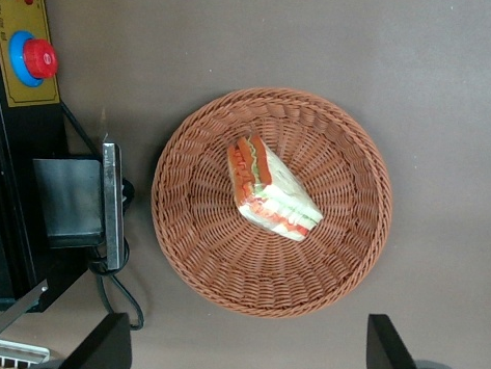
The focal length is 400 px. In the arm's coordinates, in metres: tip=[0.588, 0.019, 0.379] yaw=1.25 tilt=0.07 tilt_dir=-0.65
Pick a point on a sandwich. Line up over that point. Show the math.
Sandwich: at (271, 188)
Going straight down, the gripper lands at: (273, 186)
Offset right in the image ≈ -0.002 m
Offset up in the image ≈ -0.003 m
Image right, in the arm's axes = (cos(yaw), sin(yaw)) = (cos(1.25), sin(1.25)) = (0.315, 0.949)
Image up, in the arm's axes = (-sin(yaw), cos(yaw)) = (-0.949, 0.315)
Move = offset right × image right + offset up × image up = -0.002 × (0.315, 0.949) + (-0.003) × (-0.949, 0.315) = (0.002, -0.003) m
Goal = tip + move = (0.588, 0.019) + (0.002, -0.003) = (0.590, 0.016) m
Length of the move = √(0.002² + (-0.003)²) = 0.004 m
Already lined up (within 0.02 m)? 0.004 < 0.02, so yes
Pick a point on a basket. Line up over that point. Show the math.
Basket: at (181, 248)
Going straight down, the gripper lands at: (273, 186)
Offset right in the image ≈ -0.126 m
Offset up in the image ≈ -0.104 m
Image right, in the arm's axes = (cos(yaw), sin(yaw)) = (cos(1.25), sin(1.25)) = (0.315, 0.949)
Image up, in the arm's axes = (-sin(yaw), cos(yaw)) = (-0.949, 0.315)
Move = offset right × image right + offset up × image up = -0.126 × (0.315, 0.949) + (-0.104) × (-0.949, 0.315) = (0.059, -0.152) m
Goal = tip + move = (0.588, 0.019) + (0.059, -0.152) = (0.647, -0.133) m
Length of the move = √(0.059² + (-0.152)²) = 0.163 m
Already lined up (within 0.02 m)? 0.163 ≥ 0.02, so no
